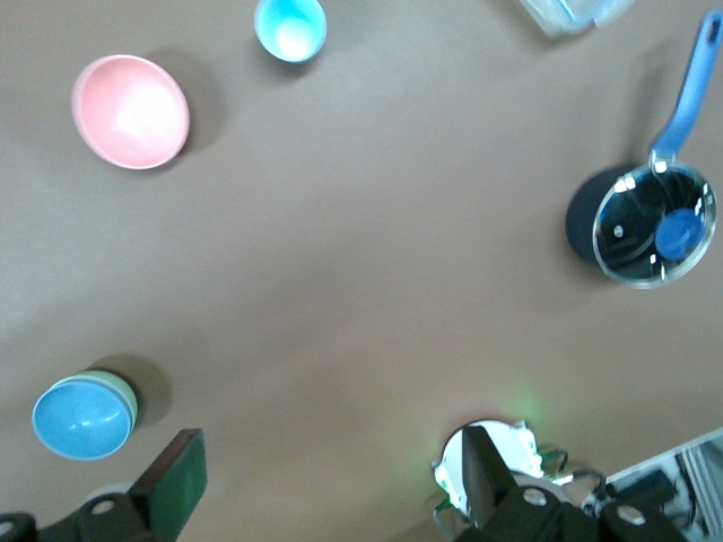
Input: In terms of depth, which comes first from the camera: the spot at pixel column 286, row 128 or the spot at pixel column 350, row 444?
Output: The spot at pixel column 286, row 128
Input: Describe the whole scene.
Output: Several pieces of kitchenware sit spread out on a plain greyish-brown surface, including a pink bowl at the upper left, a light blue cup at the top, and a dark blue pot with a clear lid at the right. A blue bowl with a pale green one beneath it is at the lower left, and part of a clear, bluish object shows at the top edge. Dark gripper fingers and some electronic equipment with wires appear along the bottom.
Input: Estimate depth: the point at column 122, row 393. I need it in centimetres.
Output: About 67.7 centimetres
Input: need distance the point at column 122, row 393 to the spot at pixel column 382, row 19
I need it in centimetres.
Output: About 66.7 centimetres
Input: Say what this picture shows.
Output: A gripper's view looks down on a plain greyish-brown surface with a pink bowl, some blue containers and a lidded pot spread across it.
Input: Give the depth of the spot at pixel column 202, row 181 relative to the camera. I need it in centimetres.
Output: About 62.2 centimetres
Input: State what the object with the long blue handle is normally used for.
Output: It is a saucepan, normally used for cooking or heating food on a stove.
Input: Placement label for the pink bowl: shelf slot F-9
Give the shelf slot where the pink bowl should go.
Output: The pink bowl should go in shelf slot F-9.
